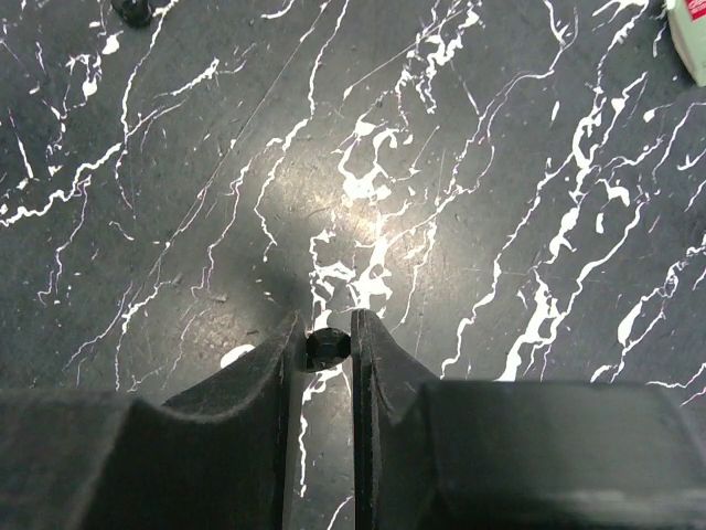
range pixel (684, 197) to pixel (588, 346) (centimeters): 10.6
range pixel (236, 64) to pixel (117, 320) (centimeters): 13.9
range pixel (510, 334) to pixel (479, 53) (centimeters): 15.4
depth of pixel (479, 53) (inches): 9.0
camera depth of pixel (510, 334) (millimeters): 247
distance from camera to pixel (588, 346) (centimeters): 25.6
